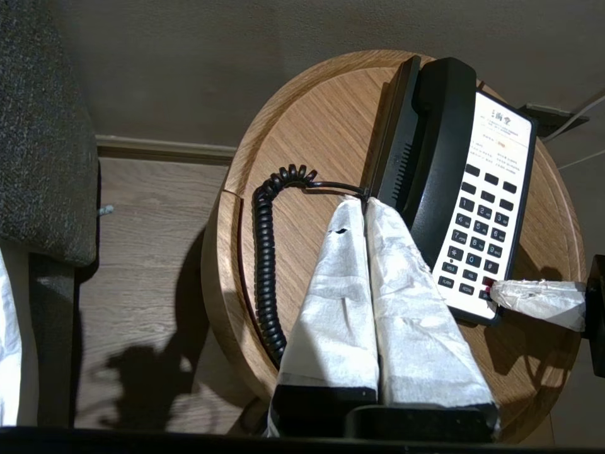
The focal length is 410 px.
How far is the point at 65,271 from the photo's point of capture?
64.0 centimetres

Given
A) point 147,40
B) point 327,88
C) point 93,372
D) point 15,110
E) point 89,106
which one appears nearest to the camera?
point 15,110

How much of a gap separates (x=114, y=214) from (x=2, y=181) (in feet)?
1.936

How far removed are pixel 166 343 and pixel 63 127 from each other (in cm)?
51.4

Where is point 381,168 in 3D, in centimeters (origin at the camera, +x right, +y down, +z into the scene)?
(6.8, -5.0, 34.6)

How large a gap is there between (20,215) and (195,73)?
0.978ft

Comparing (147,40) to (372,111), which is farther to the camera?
(147,40)

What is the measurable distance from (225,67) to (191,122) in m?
0.180

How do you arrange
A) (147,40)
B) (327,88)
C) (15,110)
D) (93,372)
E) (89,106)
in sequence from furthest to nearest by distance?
(93,372), (89,106), (147,40), (327,88), (15,110)

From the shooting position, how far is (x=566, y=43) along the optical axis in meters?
0.534

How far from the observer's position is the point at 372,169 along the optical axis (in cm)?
36.5

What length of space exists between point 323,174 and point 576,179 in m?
0.951

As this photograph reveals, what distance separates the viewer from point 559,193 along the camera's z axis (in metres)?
0.458

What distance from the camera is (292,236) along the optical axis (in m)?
0.354

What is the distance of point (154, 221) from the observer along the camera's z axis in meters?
0.885

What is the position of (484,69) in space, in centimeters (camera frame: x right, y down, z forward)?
(26.7, -23.1, 58.5)

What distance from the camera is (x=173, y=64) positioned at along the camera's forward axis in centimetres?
53.3

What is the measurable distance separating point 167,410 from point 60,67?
0.661m

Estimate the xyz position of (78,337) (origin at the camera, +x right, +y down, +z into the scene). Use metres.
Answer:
(-0.428, 0.212, 0.805)

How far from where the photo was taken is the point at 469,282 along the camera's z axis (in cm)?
35.6

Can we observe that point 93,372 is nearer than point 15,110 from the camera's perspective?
No

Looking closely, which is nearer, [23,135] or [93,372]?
[23,135]

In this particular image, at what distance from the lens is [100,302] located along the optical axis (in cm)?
82.8
